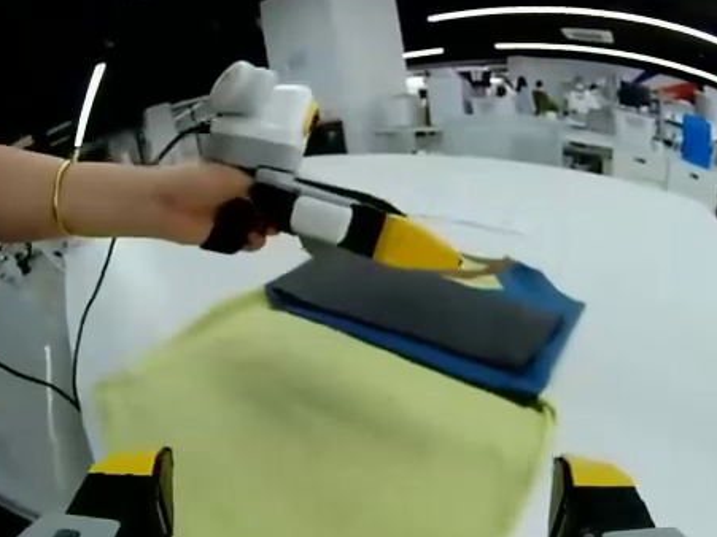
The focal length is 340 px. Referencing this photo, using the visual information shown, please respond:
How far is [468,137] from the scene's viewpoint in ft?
3.80

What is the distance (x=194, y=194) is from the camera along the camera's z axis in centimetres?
20.3

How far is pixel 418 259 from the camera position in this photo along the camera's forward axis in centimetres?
22.6

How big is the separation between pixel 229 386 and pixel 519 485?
0.789ft

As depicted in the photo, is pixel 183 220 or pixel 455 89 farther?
pixel 455 89

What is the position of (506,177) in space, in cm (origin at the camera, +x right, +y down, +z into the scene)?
(36.1, -23.0, 75.7)

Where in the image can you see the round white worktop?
(687, 289)

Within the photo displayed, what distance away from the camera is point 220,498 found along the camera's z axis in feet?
0.57

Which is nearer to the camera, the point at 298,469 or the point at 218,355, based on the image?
the point at 298,469

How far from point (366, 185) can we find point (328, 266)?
43.5 cm

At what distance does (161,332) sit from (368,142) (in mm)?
3056

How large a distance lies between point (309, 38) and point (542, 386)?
361.1cm

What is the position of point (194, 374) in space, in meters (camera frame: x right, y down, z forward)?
(-0.158, 0.099, 0.287)

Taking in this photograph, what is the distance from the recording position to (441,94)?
93.65 inches

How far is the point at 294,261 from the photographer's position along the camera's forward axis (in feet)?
1.59

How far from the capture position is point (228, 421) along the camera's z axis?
0.766 feet

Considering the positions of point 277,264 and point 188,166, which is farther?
point 277,264

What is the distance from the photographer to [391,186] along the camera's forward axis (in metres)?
0.78
